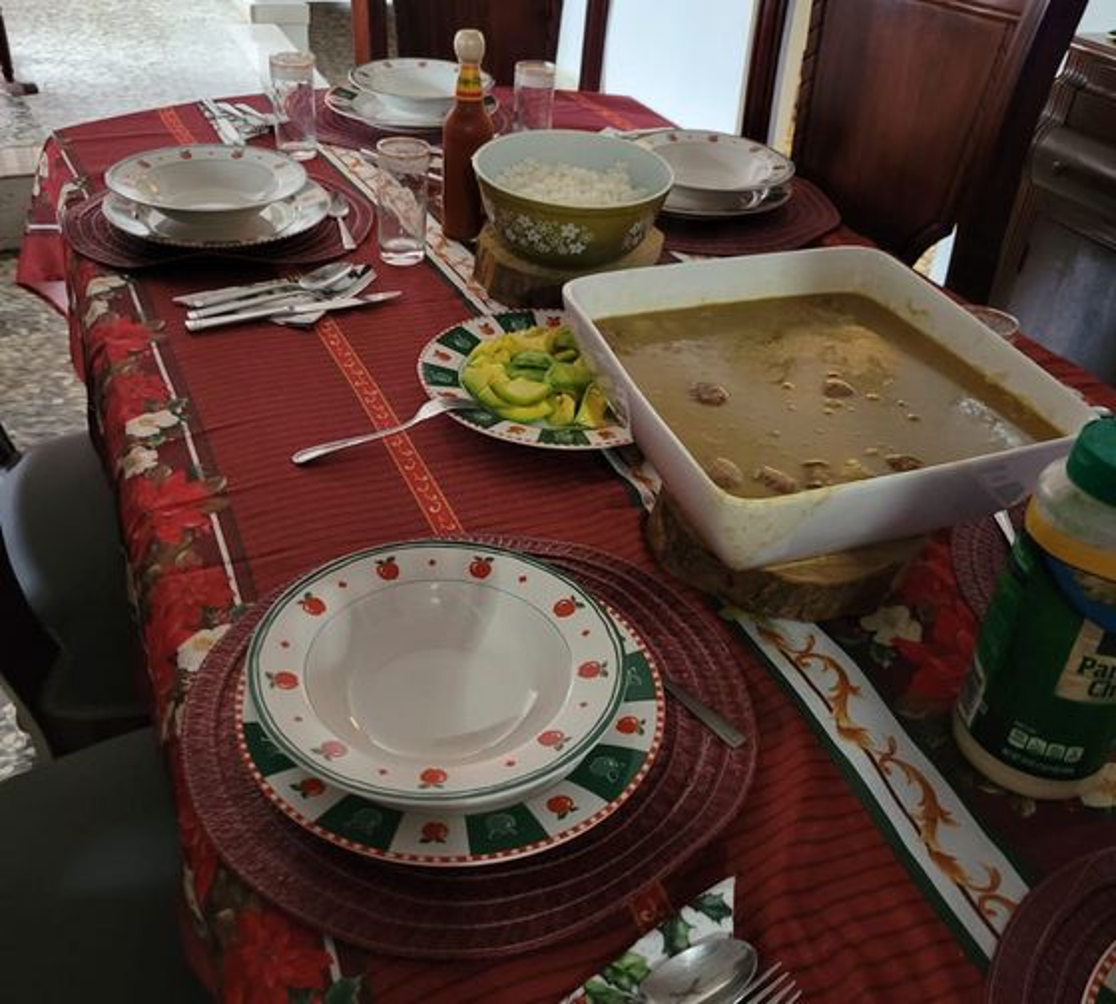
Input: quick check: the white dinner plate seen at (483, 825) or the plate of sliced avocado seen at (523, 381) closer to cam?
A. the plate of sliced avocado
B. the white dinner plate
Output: B. the white dinner plate
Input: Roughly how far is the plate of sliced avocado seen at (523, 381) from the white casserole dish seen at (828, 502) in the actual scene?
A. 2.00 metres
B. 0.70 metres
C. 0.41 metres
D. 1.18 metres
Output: C. 0.41 metres
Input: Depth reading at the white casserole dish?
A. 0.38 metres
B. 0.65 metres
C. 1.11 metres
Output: C. 1.11 metres
